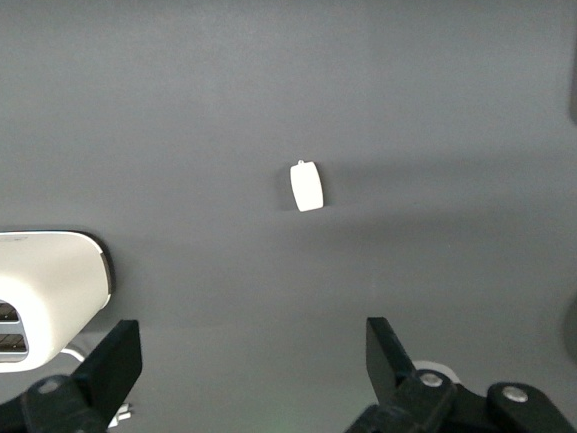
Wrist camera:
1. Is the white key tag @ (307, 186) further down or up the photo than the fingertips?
Up
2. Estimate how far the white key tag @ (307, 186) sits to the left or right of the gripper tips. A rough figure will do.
Right 0.05m
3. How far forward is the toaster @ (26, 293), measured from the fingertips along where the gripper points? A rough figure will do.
0.27m
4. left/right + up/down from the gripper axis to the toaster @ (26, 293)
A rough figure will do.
Left 0.28m and down 0.07m
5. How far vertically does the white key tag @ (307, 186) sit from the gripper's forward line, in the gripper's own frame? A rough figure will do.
Up 0.05m
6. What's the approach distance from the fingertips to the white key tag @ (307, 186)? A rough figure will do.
0.35m
